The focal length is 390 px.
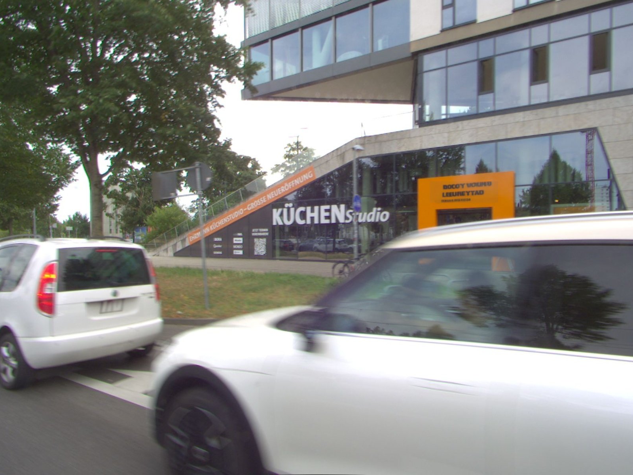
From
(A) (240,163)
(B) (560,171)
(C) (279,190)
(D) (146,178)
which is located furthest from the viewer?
(D) (146,178)

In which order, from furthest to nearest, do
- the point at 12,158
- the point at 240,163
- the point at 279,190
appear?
the point at 279,190 > the point at 12,158 > the point at 240,163

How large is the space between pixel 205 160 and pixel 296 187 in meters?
12.7

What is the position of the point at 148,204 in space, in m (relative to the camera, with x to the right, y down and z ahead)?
(-28.16, -5.35, 65.32)

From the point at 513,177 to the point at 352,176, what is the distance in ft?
64.7

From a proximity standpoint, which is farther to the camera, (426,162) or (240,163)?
(426,162)

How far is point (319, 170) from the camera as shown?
2170 centimetres

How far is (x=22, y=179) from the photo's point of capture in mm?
14668

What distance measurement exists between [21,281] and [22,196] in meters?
13.9

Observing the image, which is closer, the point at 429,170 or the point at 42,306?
the point at 42,306

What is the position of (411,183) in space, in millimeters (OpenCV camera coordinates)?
(7068, -3829, 29062)

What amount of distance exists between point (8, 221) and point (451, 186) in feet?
160

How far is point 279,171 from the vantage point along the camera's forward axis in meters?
60.3

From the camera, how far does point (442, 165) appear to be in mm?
29944

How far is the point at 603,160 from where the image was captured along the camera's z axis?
49.0ft

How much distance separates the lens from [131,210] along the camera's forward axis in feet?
225

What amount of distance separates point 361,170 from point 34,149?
807 inches

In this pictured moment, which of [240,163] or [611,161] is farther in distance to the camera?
[611,161]

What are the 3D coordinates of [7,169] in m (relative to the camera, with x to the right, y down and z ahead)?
(-11.99, -2.55, 15.09)

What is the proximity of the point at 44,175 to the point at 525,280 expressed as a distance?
18228 mm

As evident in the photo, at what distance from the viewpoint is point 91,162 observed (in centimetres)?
972

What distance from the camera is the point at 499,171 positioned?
55.2 feet

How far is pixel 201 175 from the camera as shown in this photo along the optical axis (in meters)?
8.28
